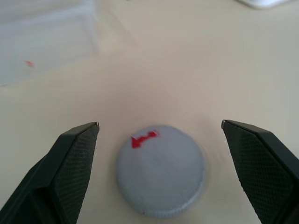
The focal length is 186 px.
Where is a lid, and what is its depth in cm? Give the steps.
Location: (160, 170)
Edge pixels: (129, 203), (191, 137)
Size in the image = √((191 − 129)² + (203 − 137)²) = 91 px
Actual size ≈ 5.0 cm
Depth = focal length × actual size / size in the image = 186 × 5.0 / 91 = 10.2 cm
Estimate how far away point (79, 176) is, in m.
0.071
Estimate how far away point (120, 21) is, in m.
0.228
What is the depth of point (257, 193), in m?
0.071
